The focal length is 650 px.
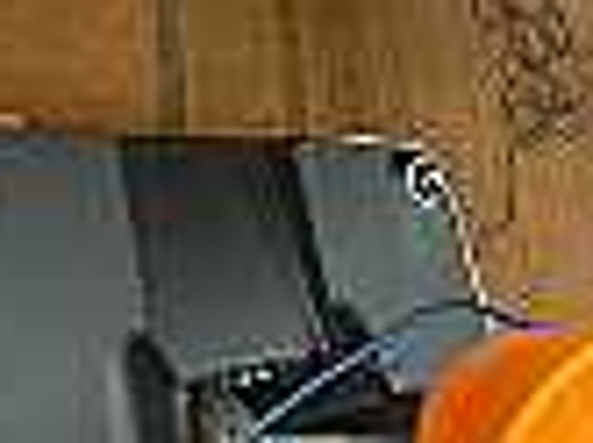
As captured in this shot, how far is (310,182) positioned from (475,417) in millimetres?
539

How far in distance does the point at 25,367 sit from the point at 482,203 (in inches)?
35.73

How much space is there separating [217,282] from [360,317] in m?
0.154

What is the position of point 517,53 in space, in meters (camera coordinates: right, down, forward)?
(0.469, -0.356, 1.346)

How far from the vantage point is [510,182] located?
1.257 metres

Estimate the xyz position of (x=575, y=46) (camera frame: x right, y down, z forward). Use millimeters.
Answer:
(645, -405, 1463)

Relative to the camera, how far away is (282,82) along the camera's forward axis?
40.27 inches

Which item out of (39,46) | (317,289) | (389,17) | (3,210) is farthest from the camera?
(389,17)

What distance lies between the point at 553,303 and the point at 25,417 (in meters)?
1.061

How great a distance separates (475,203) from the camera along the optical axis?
1180mm

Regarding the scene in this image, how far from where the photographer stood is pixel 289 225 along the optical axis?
675 millimetres

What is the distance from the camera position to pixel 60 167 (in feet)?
1.719

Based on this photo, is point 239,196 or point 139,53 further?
point 139,53

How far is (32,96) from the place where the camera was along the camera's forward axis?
0.825 meters

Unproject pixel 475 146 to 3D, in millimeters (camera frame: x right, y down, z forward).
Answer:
(341, -143, 1217)

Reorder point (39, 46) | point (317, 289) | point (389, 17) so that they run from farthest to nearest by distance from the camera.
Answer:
point (389, 17) > point (39, 46) > point (317, 289)

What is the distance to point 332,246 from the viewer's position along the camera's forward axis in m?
0.676

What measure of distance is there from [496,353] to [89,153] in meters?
0.441

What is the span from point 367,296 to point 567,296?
77.5 cm

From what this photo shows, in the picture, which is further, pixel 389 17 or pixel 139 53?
pixel 389 17

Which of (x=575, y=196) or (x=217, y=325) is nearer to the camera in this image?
(x=217, y=325)

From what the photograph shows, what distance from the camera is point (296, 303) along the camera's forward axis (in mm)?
649

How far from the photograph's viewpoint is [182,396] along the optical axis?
0.482 m
